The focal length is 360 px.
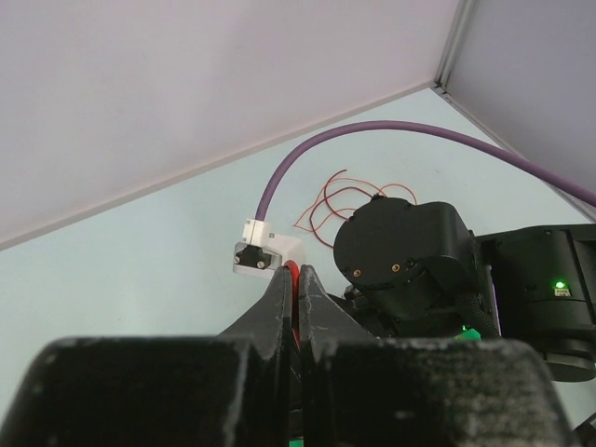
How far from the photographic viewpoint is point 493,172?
2.493 feet

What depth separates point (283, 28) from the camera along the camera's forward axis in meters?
0.650

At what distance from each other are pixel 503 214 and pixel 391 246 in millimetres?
617

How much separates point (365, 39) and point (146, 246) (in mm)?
612

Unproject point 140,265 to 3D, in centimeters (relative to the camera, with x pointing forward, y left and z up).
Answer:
(65.3, 29.2, -7.7)

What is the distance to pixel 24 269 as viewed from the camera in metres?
0.655

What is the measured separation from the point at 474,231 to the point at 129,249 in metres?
0.651

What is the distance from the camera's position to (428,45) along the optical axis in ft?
2.818

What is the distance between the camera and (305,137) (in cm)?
85.1

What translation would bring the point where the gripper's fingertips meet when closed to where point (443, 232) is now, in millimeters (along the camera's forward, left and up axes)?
(29, -73, 13)

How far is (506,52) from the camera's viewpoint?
786mm

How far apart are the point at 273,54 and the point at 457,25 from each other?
18.89 inches

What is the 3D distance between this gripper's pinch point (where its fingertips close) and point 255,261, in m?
0.119

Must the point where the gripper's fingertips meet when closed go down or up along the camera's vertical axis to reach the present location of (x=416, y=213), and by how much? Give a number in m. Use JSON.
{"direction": "up", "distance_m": 0.023}

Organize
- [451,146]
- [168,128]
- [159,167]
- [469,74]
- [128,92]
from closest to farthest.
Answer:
[128,92]
[168,128]
[159,167]
[451,146]
[469,74]

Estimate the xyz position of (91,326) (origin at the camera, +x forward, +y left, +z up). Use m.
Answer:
(0.589, 0.346, -0.171)

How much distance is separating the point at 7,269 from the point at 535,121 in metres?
1.111

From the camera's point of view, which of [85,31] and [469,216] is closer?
[85,31]

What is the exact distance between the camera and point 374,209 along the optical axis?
208mm

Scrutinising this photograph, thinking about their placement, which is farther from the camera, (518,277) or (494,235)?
(494,235)

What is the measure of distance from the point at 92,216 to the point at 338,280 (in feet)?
1.663

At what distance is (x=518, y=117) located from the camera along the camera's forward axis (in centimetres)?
81.8

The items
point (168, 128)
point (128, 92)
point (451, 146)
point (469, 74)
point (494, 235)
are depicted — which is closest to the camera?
point (494, 235)

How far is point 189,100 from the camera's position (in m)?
0.664

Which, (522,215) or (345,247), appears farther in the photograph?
(522,215)

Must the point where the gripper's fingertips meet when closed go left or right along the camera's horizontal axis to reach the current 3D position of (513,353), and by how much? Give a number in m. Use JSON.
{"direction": "right", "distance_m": 0.021}

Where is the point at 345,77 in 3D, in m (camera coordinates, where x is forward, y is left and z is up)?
(0.808, -0.100, 0.328)
